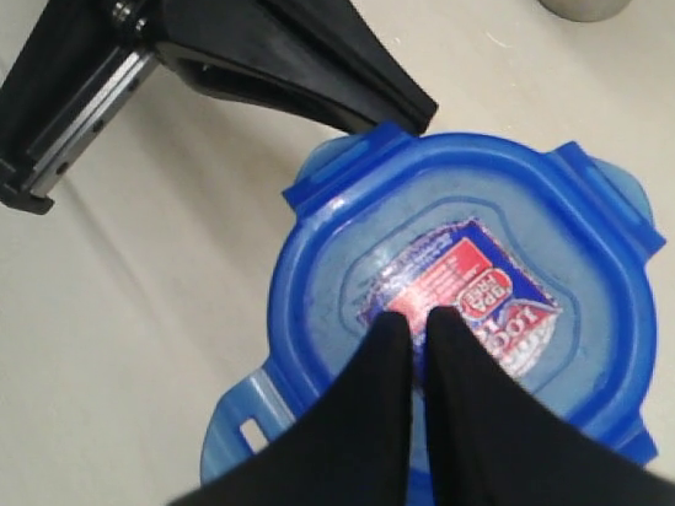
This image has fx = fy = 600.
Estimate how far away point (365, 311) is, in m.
0.135
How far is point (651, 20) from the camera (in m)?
0.349
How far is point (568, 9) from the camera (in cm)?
33.9
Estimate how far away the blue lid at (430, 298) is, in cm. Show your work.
True size ≈ 8.6 cm
Opposite edges: (268, 306), (651, 289)
Apparent size = √((651 − 268)² + (306 − 289)²) = 383 px
Depth = focal length × true size ÷ apparent size = 600 × 8.6 ÷ 383 = 13.5 cm
